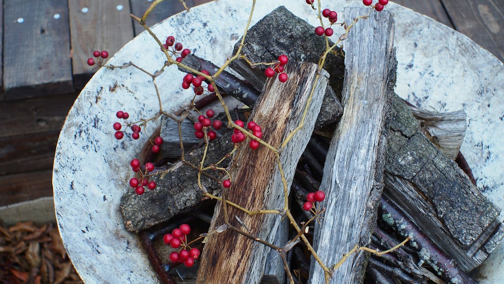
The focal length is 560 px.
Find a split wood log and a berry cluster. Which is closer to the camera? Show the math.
Split wood log: pixel (443, 129), depth ≈ 64.5 cm
Berry cluster: pixel (181, 242), depth ≈ 54.9 cm
Compare the depths: 54.9 < 64.5
Closer: berry cluster
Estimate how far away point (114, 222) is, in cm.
60.6
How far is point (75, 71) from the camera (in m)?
0.845
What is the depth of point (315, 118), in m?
0.560
